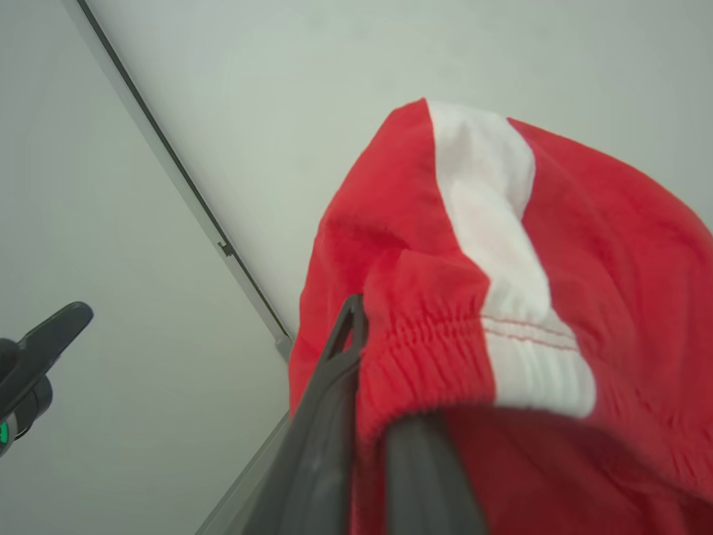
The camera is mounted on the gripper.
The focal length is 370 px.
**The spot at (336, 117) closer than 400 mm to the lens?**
no

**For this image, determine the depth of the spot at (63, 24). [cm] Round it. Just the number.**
66

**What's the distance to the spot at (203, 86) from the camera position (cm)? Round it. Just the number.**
71

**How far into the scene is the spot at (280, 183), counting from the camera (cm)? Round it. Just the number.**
74

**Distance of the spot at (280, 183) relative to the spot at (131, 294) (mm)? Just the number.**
338

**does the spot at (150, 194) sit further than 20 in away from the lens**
yes

